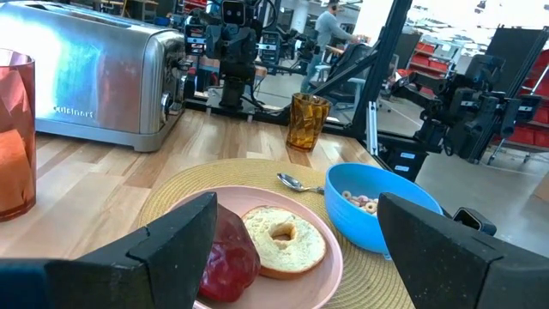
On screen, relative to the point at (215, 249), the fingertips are higher.
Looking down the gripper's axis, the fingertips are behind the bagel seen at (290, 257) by 5 inches.
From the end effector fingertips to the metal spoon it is 14 inches.
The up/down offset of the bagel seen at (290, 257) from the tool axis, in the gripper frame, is 6 inches down.
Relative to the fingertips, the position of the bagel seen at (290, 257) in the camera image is lower.
